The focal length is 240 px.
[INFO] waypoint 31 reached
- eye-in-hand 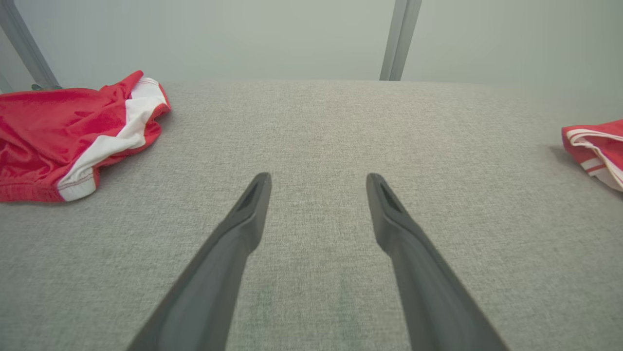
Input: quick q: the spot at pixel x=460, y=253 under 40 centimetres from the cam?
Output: Yes
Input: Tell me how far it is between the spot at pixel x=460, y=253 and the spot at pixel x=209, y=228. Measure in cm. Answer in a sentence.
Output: Measured point to point, the spot at pixel x=460, y=253 and the spot at pixel x=209, y=228 are 17.7 centimetres apart.
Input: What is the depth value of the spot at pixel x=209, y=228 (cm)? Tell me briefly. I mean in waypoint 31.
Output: The depth of the spot at pixel x=209, y=228 is 16.8 centimetres.
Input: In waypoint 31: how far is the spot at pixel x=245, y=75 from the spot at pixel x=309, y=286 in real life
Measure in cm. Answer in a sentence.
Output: The spot at pixel x=245, y=75 lies at a distance from the spot at pixel x=309, y=286 of about 64.8 centimetres.
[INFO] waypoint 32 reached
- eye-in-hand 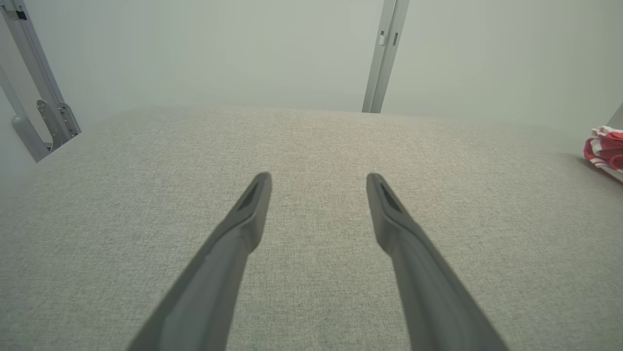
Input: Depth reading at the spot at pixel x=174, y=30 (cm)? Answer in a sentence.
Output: In this image, the depth of the spot at pixel x=174, y=30 is roughly 60.4 centimetres.
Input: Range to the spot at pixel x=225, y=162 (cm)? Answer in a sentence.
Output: Seen from the camera, the spot at pixel x=225, y=162 lies at a depth of 28.8 centimetres.
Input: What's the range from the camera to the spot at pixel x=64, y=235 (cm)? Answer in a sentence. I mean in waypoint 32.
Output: The spot at pixel x=64, y=235 is at a depth of 19.2 centimetres.
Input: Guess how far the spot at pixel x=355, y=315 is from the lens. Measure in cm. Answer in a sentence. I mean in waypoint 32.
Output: The estimated depth of the spot at pixel x=355, y=315 from the camera is 17.2 centimetres.
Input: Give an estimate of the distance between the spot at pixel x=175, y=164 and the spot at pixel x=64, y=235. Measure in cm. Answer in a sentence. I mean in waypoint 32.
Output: The straight-line distance between the spot at pixel x=175, y=164 and the spot at pixel x=64, y=235 is 11.9 centimetres.
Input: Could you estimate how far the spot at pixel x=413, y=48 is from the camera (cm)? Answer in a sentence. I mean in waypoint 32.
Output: The spot at pixel x=413, y=48 is at a depth of 69.6 centimetres.
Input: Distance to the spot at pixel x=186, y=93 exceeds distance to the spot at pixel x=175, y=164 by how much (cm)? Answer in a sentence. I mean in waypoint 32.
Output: Relative to the spot at pixel x=175, y=164, the spot at pixel x=186, y=93 is further back by 42.6 centimetres.
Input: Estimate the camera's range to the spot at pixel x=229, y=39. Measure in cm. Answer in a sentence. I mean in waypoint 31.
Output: In camera coordinates, the spot at pixel x=229, y=39 has a depth of 60.2 centimetres.
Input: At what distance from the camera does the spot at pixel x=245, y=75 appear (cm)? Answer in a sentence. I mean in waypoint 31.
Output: The spot at pixel x=245, y=75 has a depth from the camera of 66.7 centimetres.
